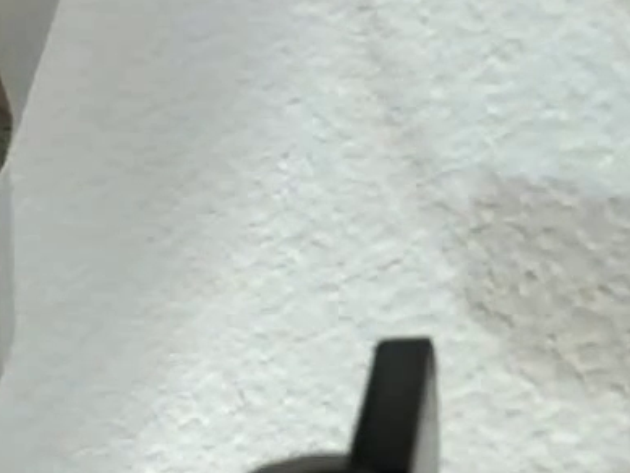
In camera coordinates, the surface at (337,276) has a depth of 12.1 in.
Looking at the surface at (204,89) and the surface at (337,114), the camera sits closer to the surface at (337,114).
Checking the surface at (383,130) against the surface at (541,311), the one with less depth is the surface at (541,311).
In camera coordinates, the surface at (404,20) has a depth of 12.7 in.
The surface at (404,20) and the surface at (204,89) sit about 4.0 in from each other.
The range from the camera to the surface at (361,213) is 12.2 in.
